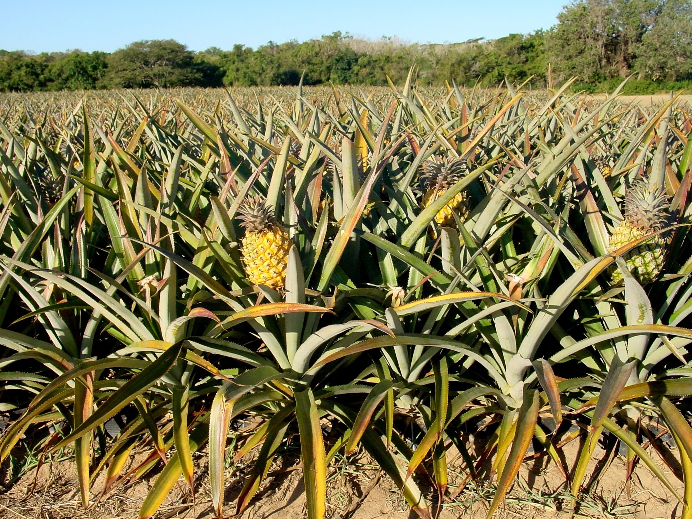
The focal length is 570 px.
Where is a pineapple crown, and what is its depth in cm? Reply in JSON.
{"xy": [647, 206], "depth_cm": 147.8}
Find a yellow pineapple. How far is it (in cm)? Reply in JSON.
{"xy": [640, 226], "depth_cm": 150.0}
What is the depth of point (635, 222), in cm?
150.8
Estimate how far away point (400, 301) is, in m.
1.498
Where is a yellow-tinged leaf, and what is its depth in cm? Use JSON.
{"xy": [450, 300], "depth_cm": 137.1}
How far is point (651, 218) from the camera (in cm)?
147.8
